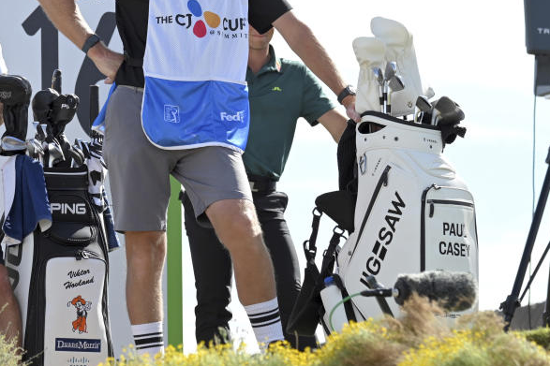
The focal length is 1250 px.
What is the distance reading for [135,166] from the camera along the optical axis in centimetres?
503

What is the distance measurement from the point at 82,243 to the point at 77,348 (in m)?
0.52

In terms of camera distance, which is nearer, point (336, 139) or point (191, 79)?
point (191, 79)

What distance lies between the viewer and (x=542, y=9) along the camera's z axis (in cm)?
791

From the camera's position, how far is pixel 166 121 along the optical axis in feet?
16.4

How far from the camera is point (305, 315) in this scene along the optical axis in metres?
5.77

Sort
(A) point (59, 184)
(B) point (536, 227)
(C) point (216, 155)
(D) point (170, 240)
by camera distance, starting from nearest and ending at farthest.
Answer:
(C) point (216, 155)
(A) point (59, 184)
(B) point (536, 227)
(D) point (170, 240)

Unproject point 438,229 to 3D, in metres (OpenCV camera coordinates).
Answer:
(0.72, 0.21, 5.55)

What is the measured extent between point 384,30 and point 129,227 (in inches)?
66.4

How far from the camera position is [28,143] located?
246 inches

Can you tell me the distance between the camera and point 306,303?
577 centimetres

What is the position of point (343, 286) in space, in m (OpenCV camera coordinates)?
(0.31, 0.47, 5.68)

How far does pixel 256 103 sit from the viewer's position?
6.79 m

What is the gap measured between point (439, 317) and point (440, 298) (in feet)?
0.94

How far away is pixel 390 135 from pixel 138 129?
1220 millimetres

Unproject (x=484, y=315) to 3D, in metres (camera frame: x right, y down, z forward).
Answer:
(0.61, 0.39, 3.72)

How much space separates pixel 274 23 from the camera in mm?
5529

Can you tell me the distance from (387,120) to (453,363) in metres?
2.33

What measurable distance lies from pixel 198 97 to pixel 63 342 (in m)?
1.71

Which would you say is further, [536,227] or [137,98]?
[536,227]

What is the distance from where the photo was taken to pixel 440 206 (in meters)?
5.57

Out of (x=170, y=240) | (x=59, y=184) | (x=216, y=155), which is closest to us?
(x=216, y=155)

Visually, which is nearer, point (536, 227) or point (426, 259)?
point (426, 259)
